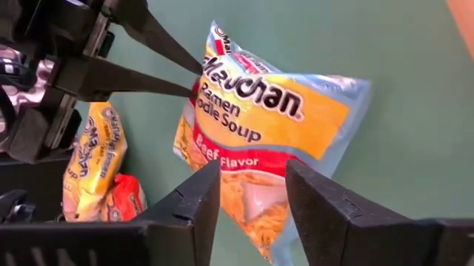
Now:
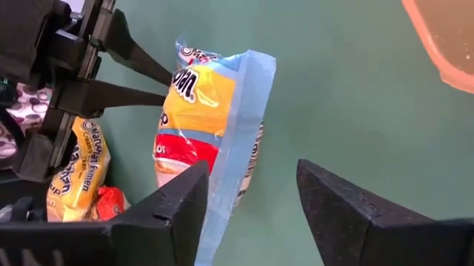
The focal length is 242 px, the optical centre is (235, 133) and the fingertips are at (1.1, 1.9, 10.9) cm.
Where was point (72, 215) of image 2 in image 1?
[88, 200]
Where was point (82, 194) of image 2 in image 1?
[100, 180]
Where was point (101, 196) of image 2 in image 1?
[118, 184]
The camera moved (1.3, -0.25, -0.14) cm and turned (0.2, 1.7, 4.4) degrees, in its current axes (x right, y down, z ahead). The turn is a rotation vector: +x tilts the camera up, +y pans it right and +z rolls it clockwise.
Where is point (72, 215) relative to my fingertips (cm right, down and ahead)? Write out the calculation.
In image 1: (88, 200)
Lens distortion: small
With the camera's turn undone = (88, 200) rotated by (-0.2, -1.7, -4.4) degrees = (84, 214)
Parallax in x = 84 - 72 = 12 px
Pixels from centre = 84 - 235 = -151 px
Depth = (focal length * move right - pixels from centre * move ahead) / parallax = (242 * 1.3 - (-151) * (-0.14)) / 12 = (314.6 - 21.14) / 12 = 293.46 / 12 = 24.5 cm
Right of the camera ~ -16.7 cm
Down from the camera ~ 8.4 cm
From the fingertips = (right, down, depth) - fingertips = (-16.7, 8.4, 24.5) - (1.1, 1.9, 10.9) = (-17.8, 6.5, 13.6) cm
Between the fingers? no
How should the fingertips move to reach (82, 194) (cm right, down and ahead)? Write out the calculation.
In image 1: (100, 180)
Lens distortion: small
With the camera's turn undone = (100, 180) rotated by (-0.2, -1.7, -4.4) degrees = (94, 192)
Parallax in x = 94 - 82 = 12 px
Pixels from centre = 94 - 235 = -141 px
Depth = (focal length * move right - pixels from centre * move ahead) / parallax = (242 * 1.3 - (-141) * (-0.14)) / 12 = (314.6 - 19.74) / 12 = 294.86 / 12 = 24.6 cm
Right of the camera ~ -15.8 cm
Down from the camera ~ 6.3 cm
From the fingertips = (right, down, depth) - fingertips = (-15.8, 6.3, 24.6) - (1.1, 1.9, 10.9) = (-16.9, 4.4, 13.7) cm
Between the fingers? no
